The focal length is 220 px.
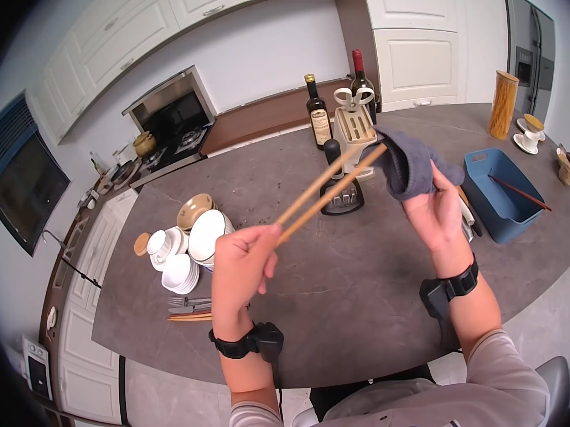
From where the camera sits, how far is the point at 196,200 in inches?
24.71

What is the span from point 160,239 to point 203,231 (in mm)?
267

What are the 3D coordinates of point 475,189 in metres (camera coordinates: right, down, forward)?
(0.459, -0.054, 0.379)

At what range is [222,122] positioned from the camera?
5.057 feet

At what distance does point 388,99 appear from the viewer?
3.285 feet

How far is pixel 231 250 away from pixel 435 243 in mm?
252

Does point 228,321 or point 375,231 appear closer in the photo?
point 228,321

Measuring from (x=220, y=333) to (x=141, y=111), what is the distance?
216.2 centimetres

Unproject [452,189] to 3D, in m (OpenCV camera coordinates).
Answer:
(0.214, -0.028, 0.220)

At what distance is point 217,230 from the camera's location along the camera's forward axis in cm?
42.6

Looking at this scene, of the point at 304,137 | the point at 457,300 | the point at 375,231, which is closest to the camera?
the point at 457,300

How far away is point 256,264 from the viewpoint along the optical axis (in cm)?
24.2

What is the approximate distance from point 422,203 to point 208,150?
4.541 ft

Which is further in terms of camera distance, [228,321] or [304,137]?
[304,137]

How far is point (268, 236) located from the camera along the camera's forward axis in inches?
9.69

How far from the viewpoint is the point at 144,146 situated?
4.729 feet

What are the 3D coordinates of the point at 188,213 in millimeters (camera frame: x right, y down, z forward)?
(-297, 1, 631)

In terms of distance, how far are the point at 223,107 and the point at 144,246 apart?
4.524 ft

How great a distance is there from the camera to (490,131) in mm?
519

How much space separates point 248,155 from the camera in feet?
2.79

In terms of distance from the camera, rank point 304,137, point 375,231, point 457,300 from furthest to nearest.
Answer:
1. point 304,137
2. point 375,231
3. point 457,300

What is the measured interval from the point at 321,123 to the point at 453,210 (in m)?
0.52
